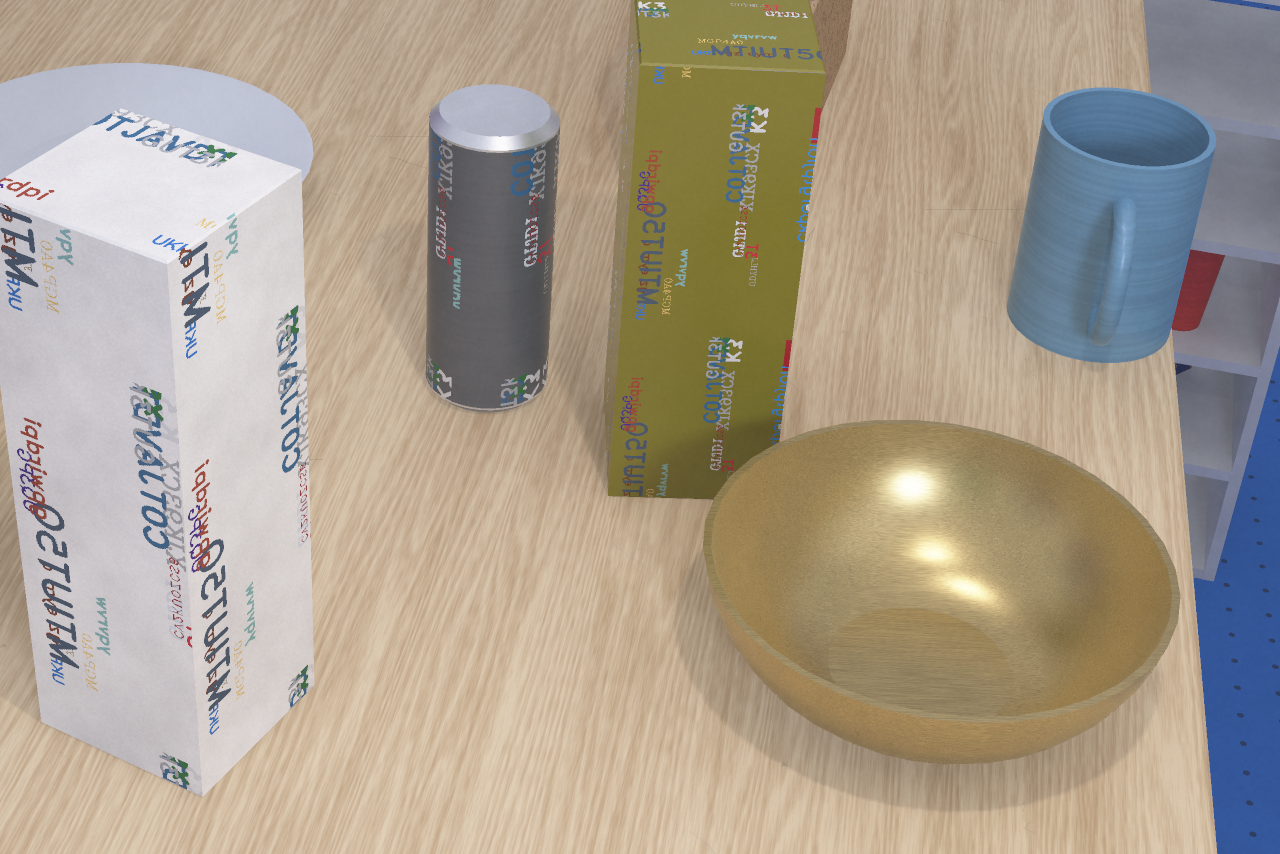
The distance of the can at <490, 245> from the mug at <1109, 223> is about 27.9 cm.
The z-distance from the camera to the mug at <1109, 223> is 98.4 cm.
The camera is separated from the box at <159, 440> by 68.1 cm.
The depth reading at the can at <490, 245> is 90.8 cm.
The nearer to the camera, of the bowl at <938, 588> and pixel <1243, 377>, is the bowl at <938, 588>.
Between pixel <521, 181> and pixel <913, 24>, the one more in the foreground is pixel <521, 181>.
